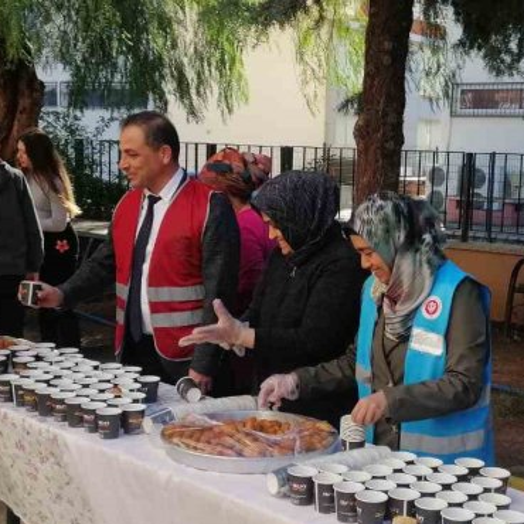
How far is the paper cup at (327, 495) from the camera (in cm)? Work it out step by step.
Edges: (327, 472), (327, 514)
True span ≈ 9.1 cm
Span in the image = 514 - 472 = 42 px
Focal length ≈ 950 px
Distance = focal length · true span / span in the image = 950 · 9.1 / 42 = 205.8 cm
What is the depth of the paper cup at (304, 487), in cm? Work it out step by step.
Edges: (302, 465), (302, 506)
True span ≈ 9.0 cm
Span in the image = 506 - 465 = 41 px
Distance = focal length · true span / span in the image = 950 · 9.0 / 41 = 208.5 cm
